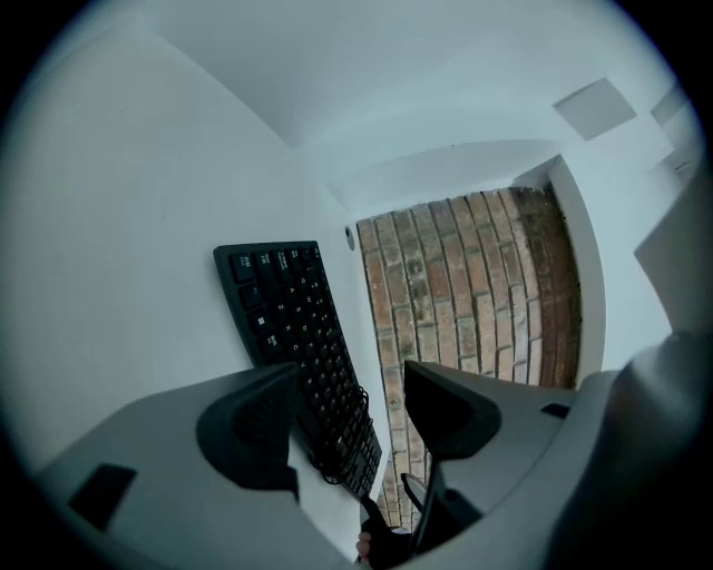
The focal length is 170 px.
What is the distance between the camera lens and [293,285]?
17.9 cm

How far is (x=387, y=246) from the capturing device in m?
0.582

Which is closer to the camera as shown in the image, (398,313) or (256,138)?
(256,138)

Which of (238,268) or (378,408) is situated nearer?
(238,268)

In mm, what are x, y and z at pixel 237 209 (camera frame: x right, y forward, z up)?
(-126, 147, 78)

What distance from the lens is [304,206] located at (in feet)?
0.940

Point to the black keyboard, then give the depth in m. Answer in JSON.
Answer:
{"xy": [283, 300], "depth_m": 0.162}

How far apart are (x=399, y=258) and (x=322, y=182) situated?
0.341 m

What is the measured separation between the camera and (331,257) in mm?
362

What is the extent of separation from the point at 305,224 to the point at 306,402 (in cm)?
26.6

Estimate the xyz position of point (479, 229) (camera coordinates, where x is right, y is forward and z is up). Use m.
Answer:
(0.415, 0.498, 0.187)

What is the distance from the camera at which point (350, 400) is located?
233 millimetres

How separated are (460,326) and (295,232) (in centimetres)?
55.5

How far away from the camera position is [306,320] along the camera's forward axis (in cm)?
18.8

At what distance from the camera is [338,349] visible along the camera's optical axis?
0.778 feet

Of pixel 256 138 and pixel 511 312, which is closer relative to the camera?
pixel 256 138

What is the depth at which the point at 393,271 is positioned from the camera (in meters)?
0.573

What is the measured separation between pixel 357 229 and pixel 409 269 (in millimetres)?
241
